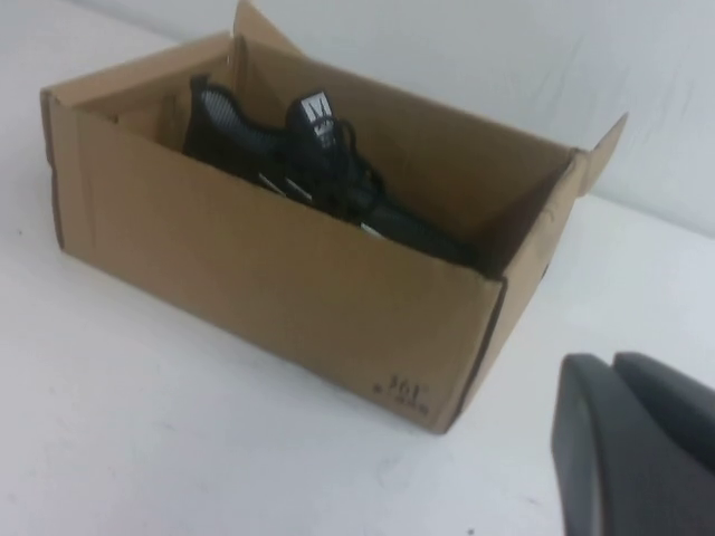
Give me the depth of the surface at (690, 438). A rough figure will do. Say it as you would aloud. Answer: ninety-one millimetres
Give me the depth of the box near (268, 279). A rough figure will do. Say it as you would aloud. Answer: four hundred fourteen millimetres
Give me the depth of the surface at (552, 472). A rough figure will do. Say it as you would aloud. Answer: four hundred millimetres
Give me the depth of the surface at (286, 513). A rough figure will do. Say it as you would aloud. Answer: three hundred fifty-three millimetres
Give me the depth of the surface at (188, 235). A rough figure will do. Say it as you would aloud. Answer: four hundred thirty millimetres
Give me the depth of the surface at (463, 439). A rough figure will do. Say it as you would aloud. Answer: four hundred eleven millimetres
